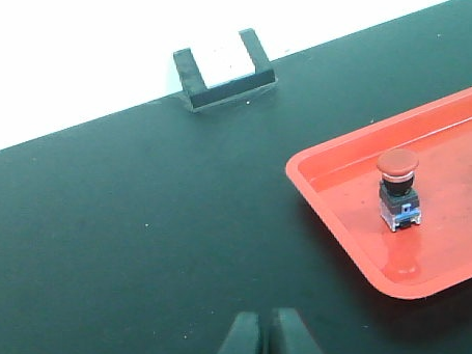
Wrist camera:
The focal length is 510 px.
Wider than 8 cm? I mean the red cap located at (396, 162). -> no
